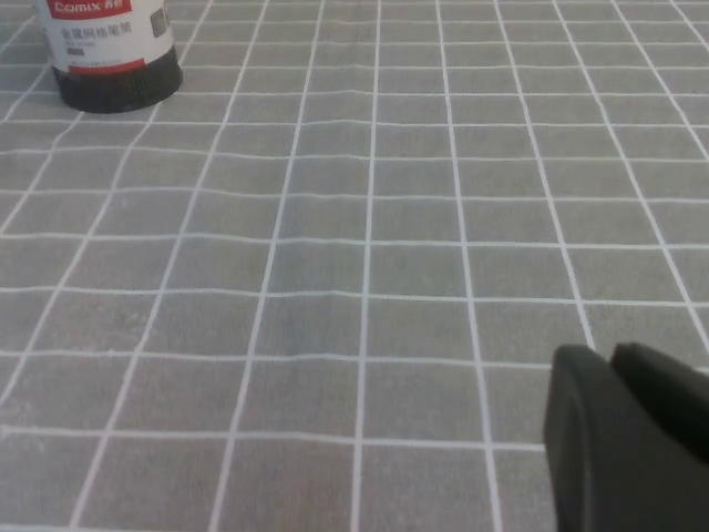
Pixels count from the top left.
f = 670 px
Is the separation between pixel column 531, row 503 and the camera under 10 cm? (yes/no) No.
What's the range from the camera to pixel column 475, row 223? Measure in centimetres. 35.3 cm.
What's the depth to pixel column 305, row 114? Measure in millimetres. 442 mm.
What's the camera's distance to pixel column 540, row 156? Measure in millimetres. 396 mm.
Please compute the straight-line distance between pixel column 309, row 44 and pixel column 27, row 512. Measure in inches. 15.5 in.
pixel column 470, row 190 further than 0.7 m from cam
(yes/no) No.
